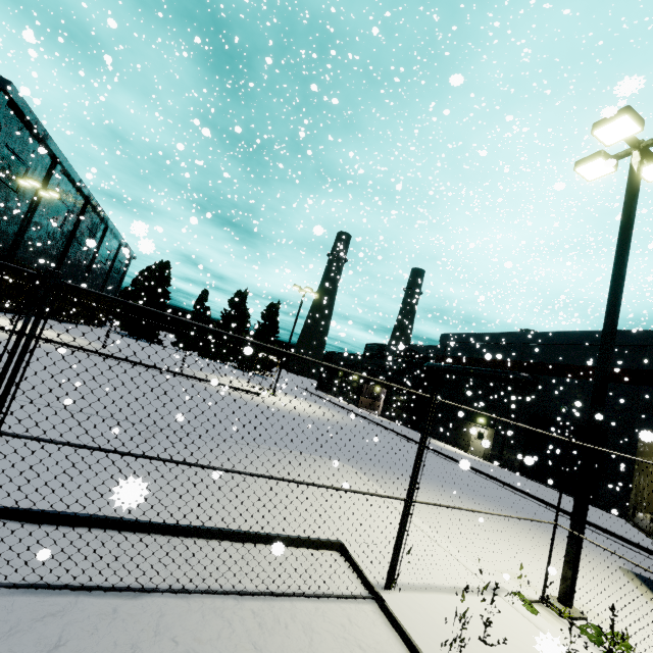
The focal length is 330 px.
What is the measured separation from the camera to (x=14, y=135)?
2559cm

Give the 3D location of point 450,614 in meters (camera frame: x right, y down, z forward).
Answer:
(1.76, 4.09, 4.63)

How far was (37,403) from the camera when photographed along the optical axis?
8234 mm

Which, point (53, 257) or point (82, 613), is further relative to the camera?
point (53, 257)

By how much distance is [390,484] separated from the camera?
1161 centimetres

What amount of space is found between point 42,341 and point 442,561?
24.9 metres

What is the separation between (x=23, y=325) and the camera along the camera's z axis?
3283mm

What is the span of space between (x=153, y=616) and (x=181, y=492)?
8.68 feet

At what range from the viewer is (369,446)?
18141mm

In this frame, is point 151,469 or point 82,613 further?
point 151,469

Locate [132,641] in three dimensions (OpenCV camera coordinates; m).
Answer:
(-1.81, 2.92, 3.03)

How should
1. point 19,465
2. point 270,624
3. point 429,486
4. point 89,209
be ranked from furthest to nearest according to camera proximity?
point 89,209
point 429,486
point 19,465
point 270,624

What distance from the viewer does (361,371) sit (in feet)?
162

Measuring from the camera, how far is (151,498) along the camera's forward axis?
535 centimetres

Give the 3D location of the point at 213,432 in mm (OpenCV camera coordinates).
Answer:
(-3990, 3737, 11555)

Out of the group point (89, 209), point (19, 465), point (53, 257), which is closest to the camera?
point (19, 465)

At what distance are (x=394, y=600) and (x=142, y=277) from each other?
8115cm

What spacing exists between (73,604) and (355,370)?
48.8 meters

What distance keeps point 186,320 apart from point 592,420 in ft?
25.5

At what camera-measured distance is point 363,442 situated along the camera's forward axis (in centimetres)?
1889

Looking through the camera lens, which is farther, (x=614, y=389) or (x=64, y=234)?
(x=64, y=234)

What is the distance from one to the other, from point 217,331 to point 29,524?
139 inches

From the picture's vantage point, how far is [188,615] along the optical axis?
3.50m
